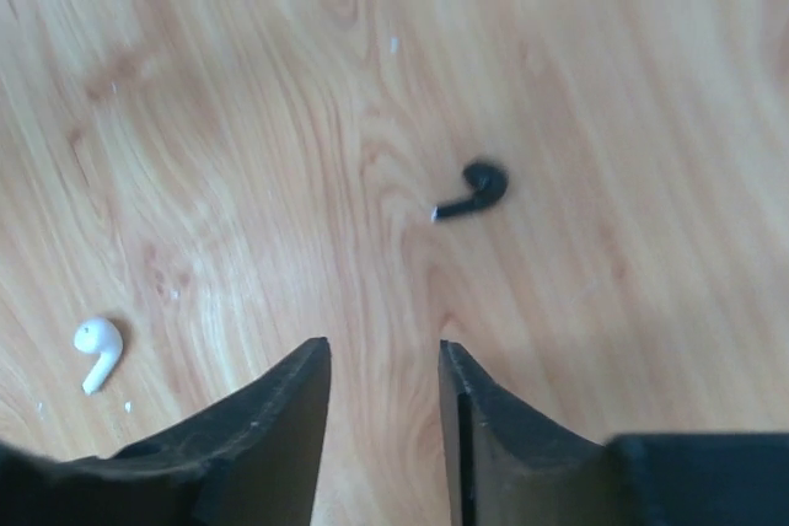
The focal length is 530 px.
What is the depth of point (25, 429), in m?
0.224
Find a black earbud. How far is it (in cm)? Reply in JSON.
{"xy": [487, 181], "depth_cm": 20.5}
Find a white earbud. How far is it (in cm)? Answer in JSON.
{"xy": [96, 341], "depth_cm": 20.9}
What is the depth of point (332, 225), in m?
0.212
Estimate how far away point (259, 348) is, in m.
0.214
